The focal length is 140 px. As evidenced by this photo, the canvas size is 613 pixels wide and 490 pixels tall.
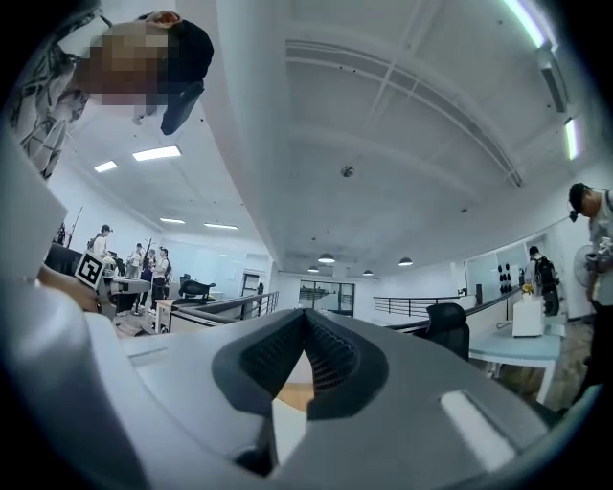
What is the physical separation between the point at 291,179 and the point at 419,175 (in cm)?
290.7

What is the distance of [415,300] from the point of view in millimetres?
5211

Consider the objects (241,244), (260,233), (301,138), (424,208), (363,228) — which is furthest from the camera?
(241,244)

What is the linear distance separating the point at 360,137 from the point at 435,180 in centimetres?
214.5

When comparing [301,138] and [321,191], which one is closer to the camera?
[301,138]

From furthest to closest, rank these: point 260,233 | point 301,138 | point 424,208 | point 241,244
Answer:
point 241,244 > point 424,208 > point 260,233 > point 301,138

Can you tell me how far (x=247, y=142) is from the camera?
1066mm

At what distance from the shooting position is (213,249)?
5.313 meters

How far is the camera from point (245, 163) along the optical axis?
1.142 metres

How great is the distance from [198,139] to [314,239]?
4793mm

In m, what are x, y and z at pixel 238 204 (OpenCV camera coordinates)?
(-2.227, -1.192, 4.452)

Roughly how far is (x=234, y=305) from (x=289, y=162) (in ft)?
8.949

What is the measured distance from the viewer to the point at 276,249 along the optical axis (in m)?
4.146

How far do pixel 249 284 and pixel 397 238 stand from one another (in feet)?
20.069

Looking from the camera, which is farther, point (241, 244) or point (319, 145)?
point (241, 244)

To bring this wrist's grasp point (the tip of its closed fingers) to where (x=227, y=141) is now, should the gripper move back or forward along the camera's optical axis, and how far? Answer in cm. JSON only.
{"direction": "forward", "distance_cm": 79.8}

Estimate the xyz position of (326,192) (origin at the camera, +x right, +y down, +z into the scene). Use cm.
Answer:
(51.3, -118.8, 348.6)

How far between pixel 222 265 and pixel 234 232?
1.441m

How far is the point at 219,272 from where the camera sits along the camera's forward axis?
510.4 cm

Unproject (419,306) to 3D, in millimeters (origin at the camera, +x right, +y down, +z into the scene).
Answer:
(4859, 2848, 4940)

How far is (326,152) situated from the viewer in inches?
97.77

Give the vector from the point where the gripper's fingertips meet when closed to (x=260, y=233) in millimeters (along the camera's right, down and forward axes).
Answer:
(-886, -198, 2659)

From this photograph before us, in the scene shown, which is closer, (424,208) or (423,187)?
(423,187)

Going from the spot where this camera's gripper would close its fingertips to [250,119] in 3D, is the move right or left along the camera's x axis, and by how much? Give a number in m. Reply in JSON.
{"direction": "left", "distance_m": 0.459}

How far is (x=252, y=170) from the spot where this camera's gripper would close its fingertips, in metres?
1.558

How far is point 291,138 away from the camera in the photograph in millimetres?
2258

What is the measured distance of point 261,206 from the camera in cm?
197.5
